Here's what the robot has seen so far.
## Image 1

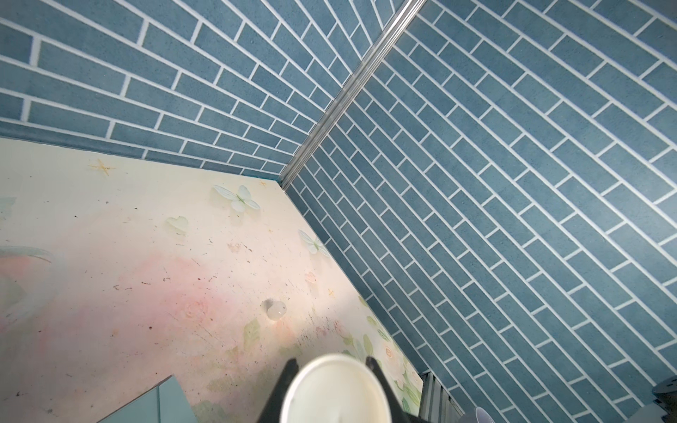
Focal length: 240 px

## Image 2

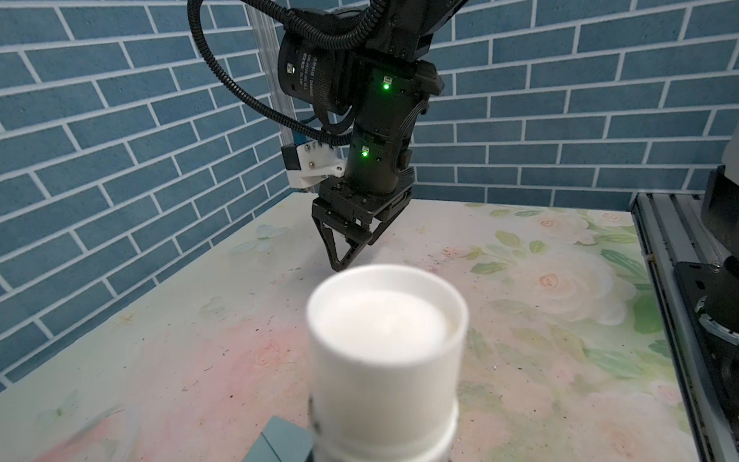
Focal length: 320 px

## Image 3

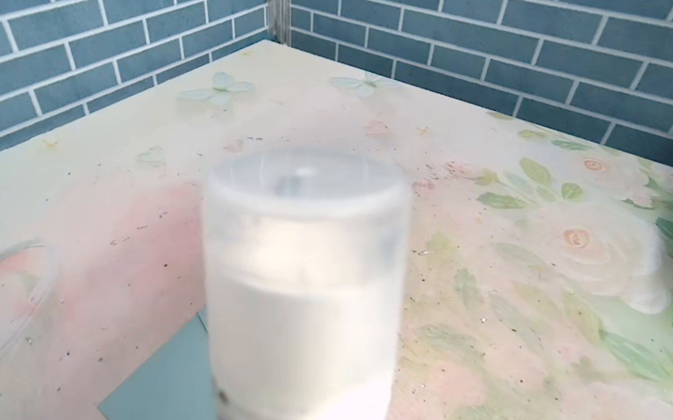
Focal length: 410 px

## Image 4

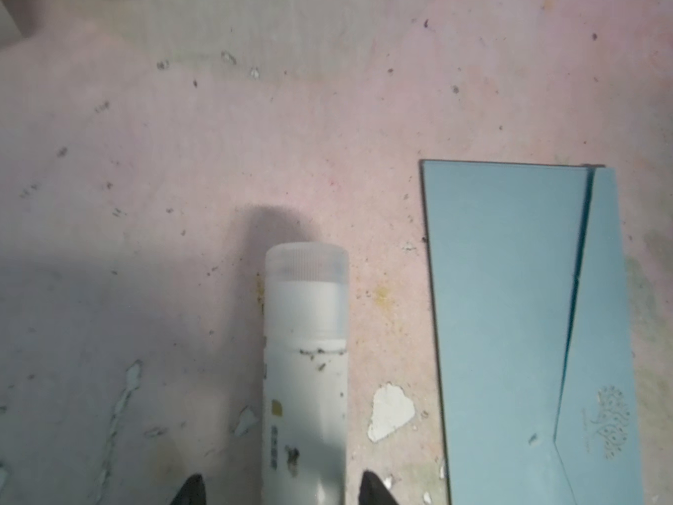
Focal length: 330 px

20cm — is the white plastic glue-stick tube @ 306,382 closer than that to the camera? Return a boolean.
true
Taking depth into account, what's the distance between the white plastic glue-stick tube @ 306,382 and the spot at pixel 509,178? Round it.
approximately 13cm
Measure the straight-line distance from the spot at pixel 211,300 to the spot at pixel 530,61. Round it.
approximately 17cm
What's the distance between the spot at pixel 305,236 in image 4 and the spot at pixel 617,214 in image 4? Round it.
approximately 17cm
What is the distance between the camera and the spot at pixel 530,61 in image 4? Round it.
approximately 18cm
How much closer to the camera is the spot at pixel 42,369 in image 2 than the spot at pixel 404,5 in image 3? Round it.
28cm
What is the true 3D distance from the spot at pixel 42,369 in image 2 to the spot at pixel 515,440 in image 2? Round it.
approximately 59cm
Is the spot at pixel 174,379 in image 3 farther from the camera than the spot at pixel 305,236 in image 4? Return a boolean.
true
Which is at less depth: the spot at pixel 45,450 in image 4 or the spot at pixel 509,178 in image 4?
the spot at pixel 45,450 in image 4
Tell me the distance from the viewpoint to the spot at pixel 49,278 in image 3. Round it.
approximately 34cm
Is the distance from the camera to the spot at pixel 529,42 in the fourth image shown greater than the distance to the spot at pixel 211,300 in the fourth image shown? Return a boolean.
true
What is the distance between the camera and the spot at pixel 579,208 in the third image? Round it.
approximately 48cm
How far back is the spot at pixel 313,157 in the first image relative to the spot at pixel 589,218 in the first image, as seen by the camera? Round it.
approximately 29cm
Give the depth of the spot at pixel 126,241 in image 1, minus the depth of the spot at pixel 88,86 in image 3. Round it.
-23cm
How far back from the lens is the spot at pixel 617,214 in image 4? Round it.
approximately 19cm
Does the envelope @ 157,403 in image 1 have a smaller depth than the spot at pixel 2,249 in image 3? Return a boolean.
true
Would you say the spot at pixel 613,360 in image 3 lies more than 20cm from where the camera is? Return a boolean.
true
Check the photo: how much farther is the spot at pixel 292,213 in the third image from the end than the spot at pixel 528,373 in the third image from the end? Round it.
approximately 42cm
